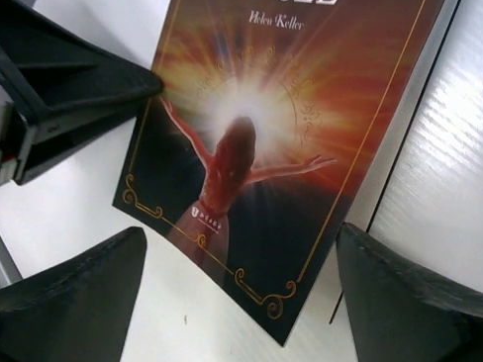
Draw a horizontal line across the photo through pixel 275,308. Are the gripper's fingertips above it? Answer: Yes.
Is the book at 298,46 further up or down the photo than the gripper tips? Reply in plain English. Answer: In the photo, the book at 298,46 appears further up.
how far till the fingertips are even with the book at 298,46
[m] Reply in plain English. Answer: Moving straight along its axis, the tool tip reaches the level of the book at 298,46 after 0.080 metres.
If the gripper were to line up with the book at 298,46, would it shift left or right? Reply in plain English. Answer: Relative to my fingers, the book at 298,46 is on my right.
